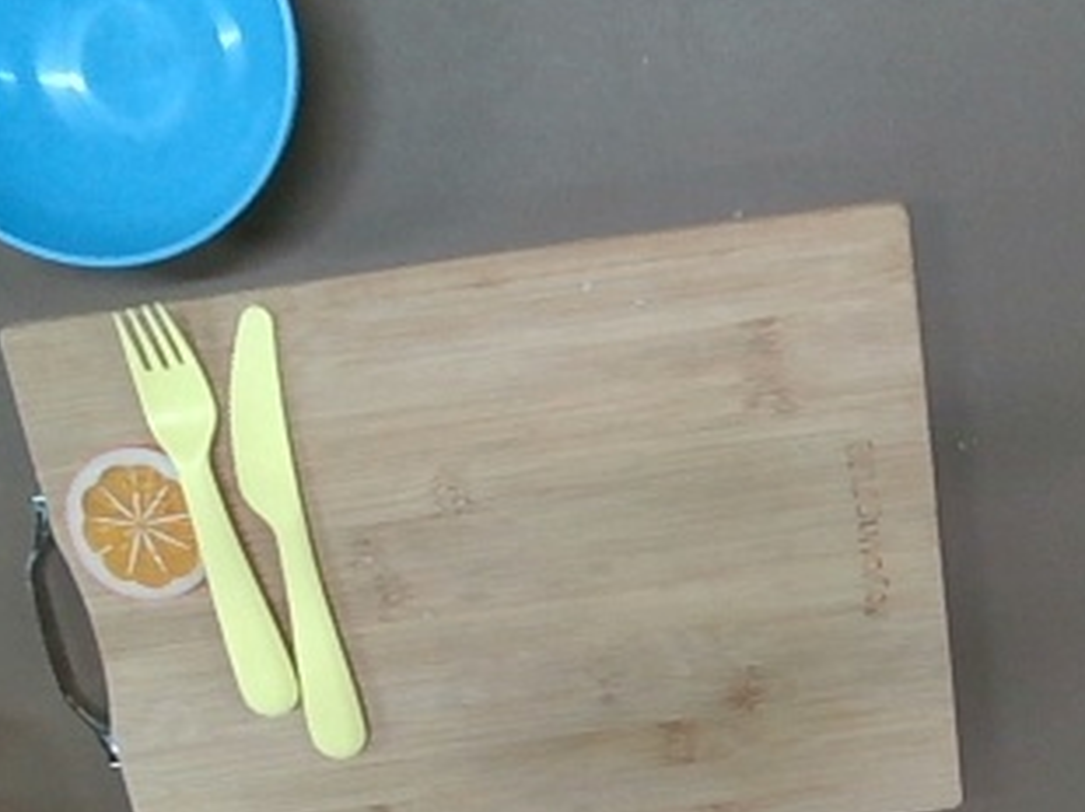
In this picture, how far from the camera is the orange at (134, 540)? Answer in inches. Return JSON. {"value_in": 20}
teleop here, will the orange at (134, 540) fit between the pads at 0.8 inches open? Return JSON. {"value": false}
